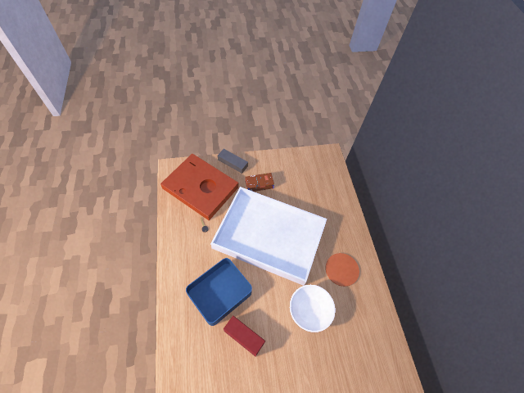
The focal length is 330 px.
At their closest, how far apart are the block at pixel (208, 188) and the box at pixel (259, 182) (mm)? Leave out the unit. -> 24
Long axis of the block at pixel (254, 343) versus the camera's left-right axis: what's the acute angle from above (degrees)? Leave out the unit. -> 36
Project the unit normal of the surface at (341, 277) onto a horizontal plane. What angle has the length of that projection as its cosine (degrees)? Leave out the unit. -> 90
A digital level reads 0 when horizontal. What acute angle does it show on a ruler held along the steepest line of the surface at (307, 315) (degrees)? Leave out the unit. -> 1
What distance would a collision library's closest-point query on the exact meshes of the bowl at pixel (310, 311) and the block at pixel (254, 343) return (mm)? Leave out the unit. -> 83
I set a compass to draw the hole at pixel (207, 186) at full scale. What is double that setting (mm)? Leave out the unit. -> 49
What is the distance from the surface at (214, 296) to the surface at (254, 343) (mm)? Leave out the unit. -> 158
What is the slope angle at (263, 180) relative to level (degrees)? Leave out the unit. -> 0
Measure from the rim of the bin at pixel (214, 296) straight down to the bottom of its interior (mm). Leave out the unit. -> 38
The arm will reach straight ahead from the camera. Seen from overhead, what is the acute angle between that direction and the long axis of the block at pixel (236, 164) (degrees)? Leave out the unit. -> 63
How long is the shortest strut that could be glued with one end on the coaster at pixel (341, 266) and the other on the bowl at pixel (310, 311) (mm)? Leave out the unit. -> 54
